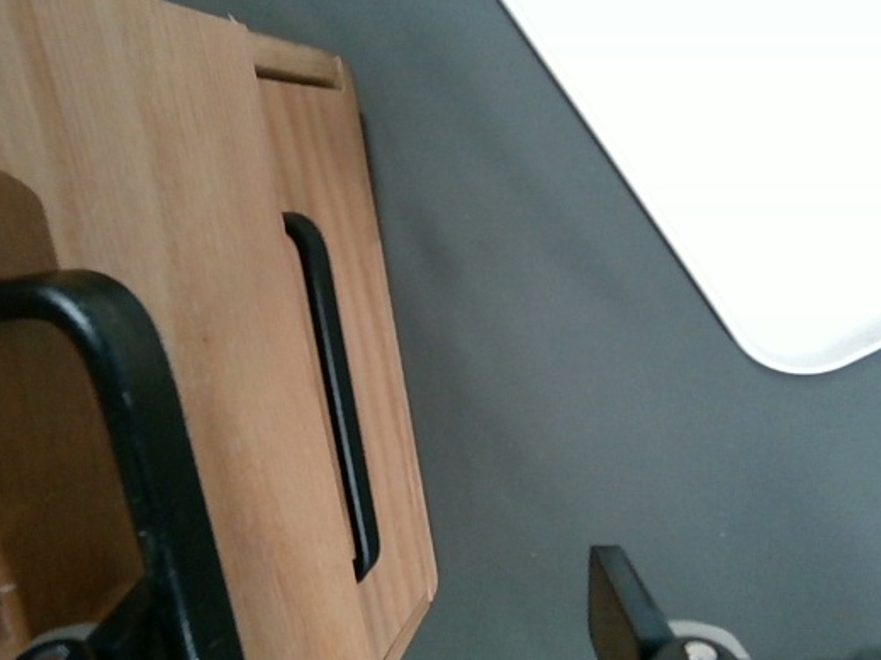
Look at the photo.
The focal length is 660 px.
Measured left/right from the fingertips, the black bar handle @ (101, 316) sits 4.8 cm to the left.
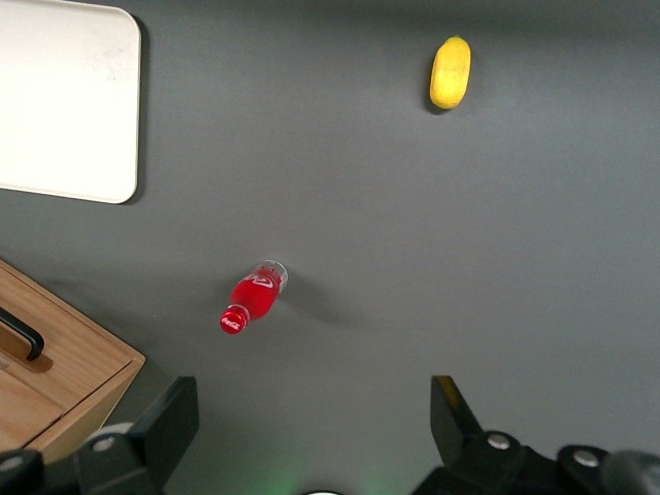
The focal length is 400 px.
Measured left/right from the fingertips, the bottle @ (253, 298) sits 9.0 cm to the left.
